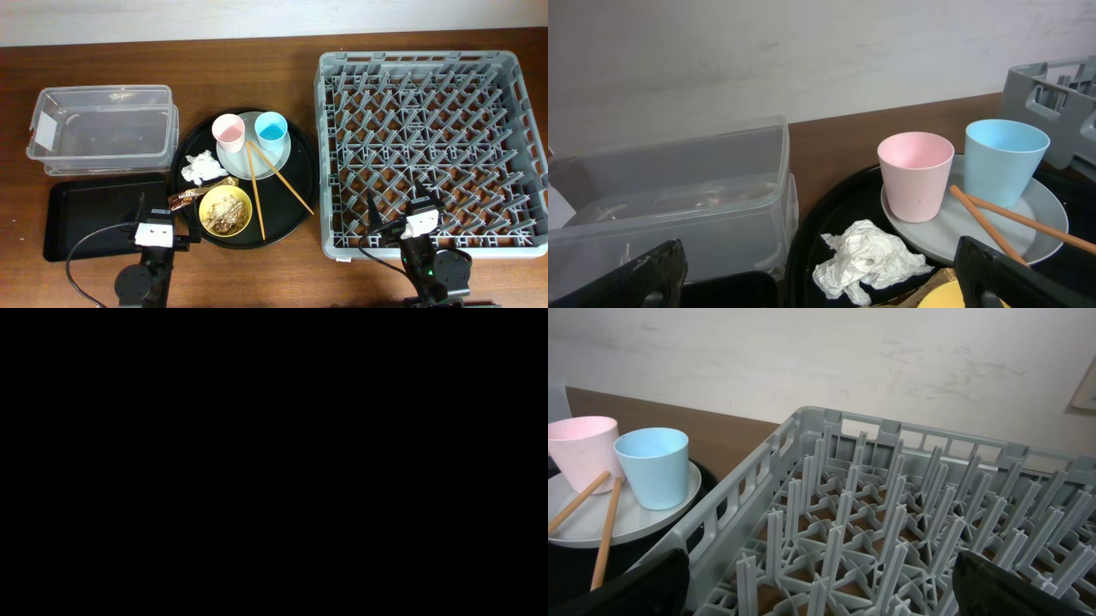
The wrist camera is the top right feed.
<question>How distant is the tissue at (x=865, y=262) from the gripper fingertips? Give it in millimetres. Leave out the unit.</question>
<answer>161</answer>
